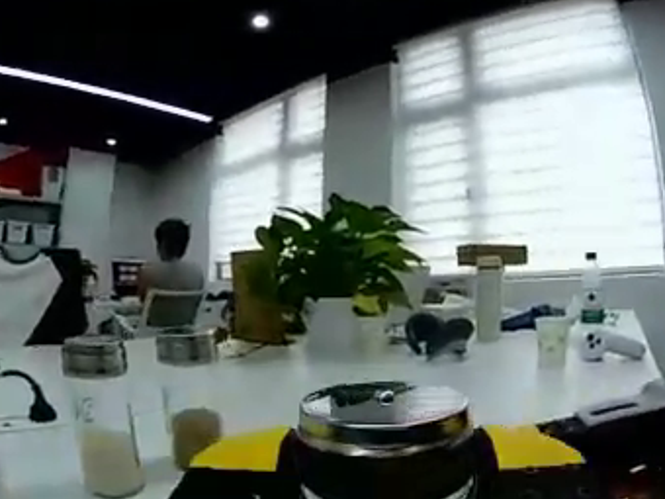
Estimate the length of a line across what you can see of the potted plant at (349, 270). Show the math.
True size ≈ 32.1 cm
Endpoints: (274, 294), (412, 251)
Size in pixels = √((412 − 274)² + (294 − 251)²) = 145 px
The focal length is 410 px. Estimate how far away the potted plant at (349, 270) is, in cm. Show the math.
Distance from the camera = focal length × true size / size in pixels = 410 × 32.1 / 145 = 90.8 cm
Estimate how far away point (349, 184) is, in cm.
297.7
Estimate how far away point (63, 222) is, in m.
3.601
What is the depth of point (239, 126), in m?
3.946
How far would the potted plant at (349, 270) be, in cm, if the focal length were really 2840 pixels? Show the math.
Distance from the camera = focal length × true size / size in pixels = 2840 × 32.1 / 145 = 628.7 cm
